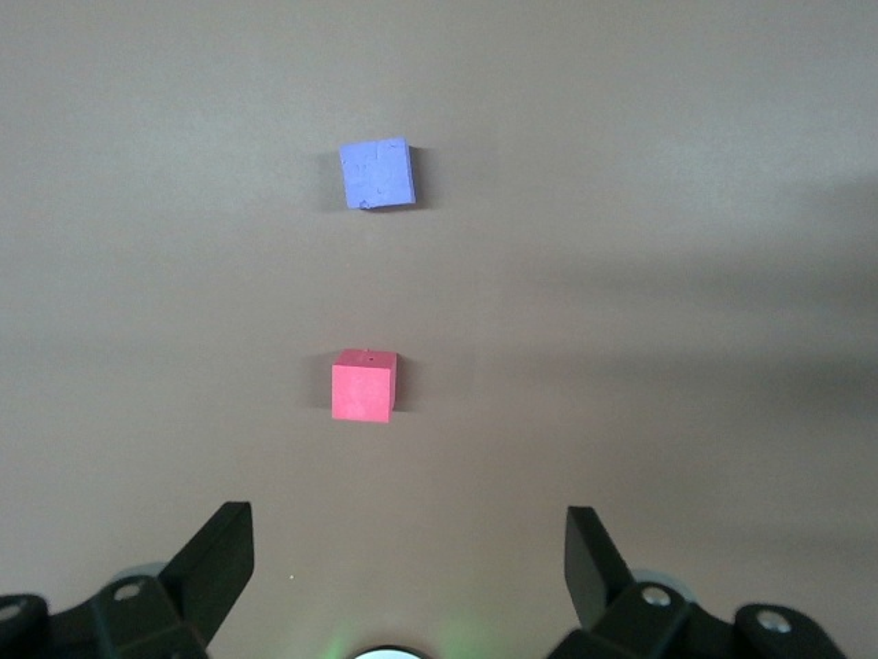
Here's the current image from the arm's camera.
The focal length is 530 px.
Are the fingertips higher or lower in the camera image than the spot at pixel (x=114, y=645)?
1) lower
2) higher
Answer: 2
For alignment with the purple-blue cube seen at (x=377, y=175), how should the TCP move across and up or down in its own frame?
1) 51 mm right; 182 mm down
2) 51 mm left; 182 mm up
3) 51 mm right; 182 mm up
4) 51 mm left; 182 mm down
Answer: 2
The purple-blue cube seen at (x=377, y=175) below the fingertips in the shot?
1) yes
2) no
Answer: 2
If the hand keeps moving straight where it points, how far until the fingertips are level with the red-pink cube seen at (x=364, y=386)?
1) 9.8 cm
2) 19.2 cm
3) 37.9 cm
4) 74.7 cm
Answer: 3
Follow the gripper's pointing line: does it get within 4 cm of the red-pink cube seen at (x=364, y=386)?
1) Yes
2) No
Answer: 2
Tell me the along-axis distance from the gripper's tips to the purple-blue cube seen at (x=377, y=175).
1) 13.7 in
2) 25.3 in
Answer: 1
